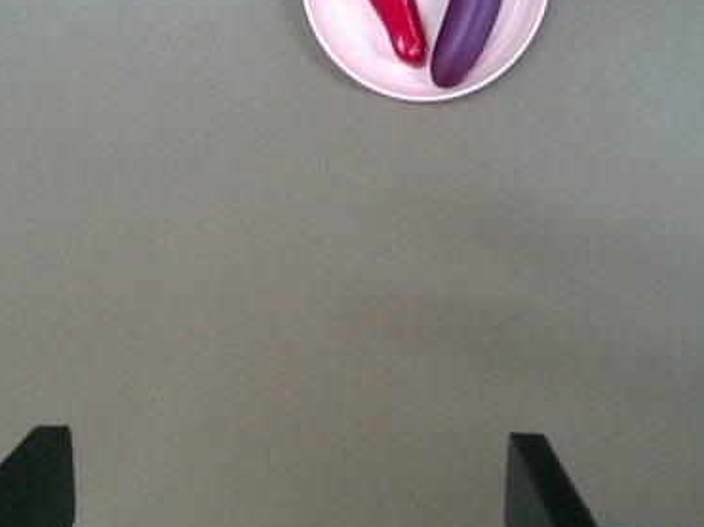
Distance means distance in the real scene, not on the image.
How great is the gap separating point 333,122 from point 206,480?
0.349 meters

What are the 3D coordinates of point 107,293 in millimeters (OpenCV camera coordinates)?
(-215, 26, 646)

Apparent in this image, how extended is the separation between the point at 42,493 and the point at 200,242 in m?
0.507

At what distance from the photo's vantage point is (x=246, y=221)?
0.634m

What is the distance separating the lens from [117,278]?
2.110 feet

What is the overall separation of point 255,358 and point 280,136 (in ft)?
0.657

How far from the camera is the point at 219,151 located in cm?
61.7

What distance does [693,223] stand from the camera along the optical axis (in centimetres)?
65.0

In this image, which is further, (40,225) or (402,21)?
(40,225)

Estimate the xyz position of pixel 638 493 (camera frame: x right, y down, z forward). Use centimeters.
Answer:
(26.8, 21.5, 71.6)

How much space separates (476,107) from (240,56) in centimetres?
20.3

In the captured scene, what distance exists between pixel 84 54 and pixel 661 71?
1.589ft

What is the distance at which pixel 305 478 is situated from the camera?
2.297 ft

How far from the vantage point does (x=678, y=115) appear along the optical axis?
62.5 cm

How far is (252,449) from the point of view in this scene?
0.691 m

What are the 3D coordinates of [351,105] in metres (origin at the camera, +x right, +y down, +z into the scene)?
(-0.001, -0.133, 0.612)

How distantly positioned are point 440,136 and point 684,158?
0.213 metres

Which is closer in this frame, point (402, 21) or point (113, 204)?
point (402, 21)

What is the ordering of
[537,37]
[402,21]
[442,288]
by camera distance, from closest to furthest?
[402,21] < [537,37] < [442,288]

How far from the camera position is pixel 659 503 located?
28.33 inches

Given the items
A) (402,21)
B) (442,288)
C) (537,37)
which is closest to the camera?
(402,21)

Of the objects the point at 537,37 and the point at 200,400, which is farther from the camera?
the point at 200,400

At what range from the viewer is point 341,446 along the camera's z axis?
69.3cm
